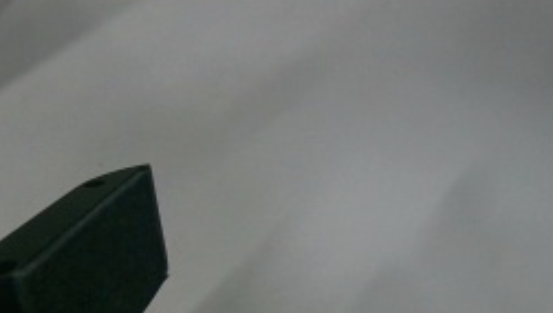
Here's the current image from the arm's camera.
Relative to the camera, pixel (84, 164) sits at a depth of 15cm.
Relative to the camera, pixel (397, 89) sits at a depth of 16cm.
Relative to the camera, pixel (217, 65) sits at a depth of 17cm.
